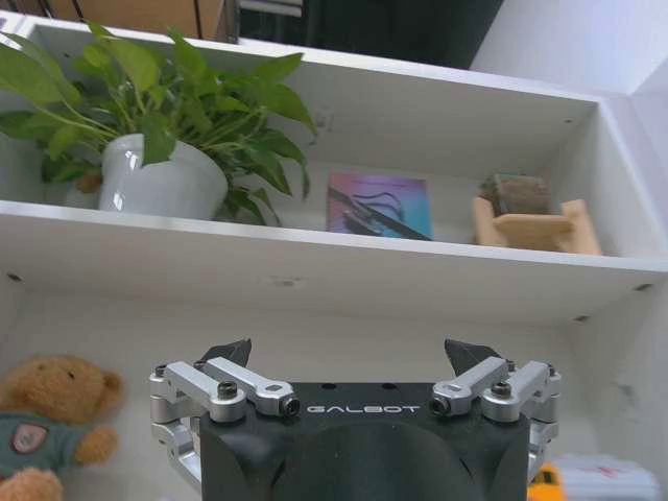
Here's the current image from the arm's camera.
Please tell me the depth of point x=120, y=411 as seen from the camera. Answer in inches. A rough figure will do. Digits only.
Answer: 21
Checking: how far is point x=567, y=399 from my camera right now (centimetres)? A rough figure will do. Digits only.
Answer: 66
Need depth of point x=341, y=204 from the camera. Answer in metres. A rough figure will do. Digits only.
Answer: 0.70
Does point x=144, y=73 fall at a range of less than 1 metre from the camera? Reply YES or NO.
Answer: YES
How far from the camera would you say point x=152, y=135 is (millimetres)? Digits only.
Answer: 403
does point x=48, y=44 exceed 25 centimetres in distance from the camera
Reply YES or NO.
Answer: YES
